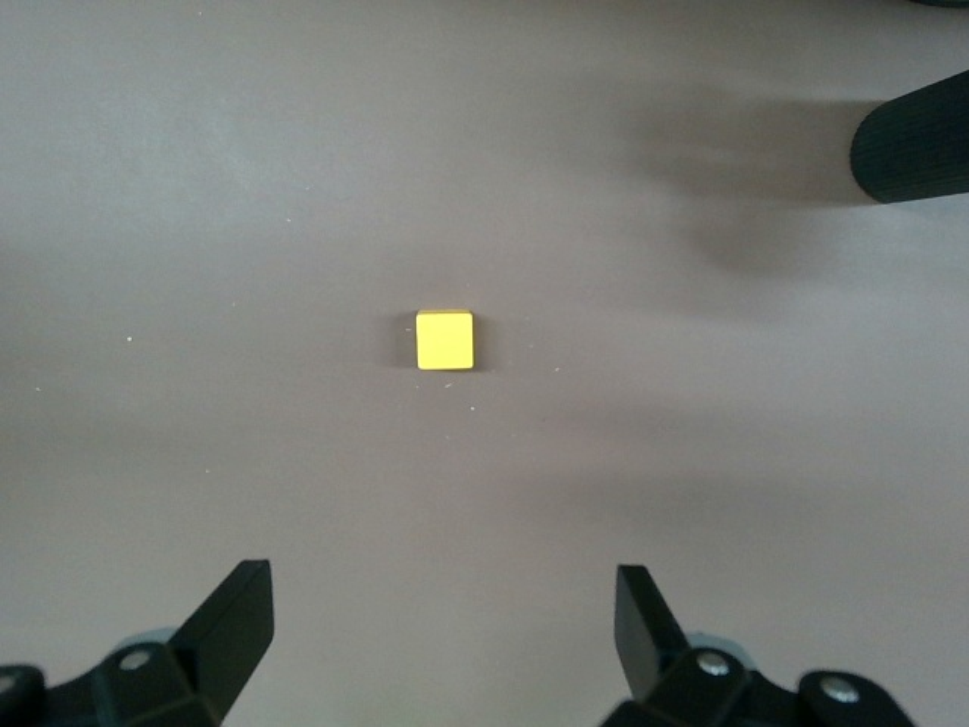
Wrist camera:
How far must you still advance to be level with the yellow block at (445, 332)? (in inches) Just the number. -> 14.7
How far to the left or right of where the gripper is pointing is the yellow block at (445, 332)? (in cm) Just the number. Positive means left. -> +2.4
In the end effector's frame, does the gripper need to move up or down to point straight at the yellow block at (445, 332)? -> up
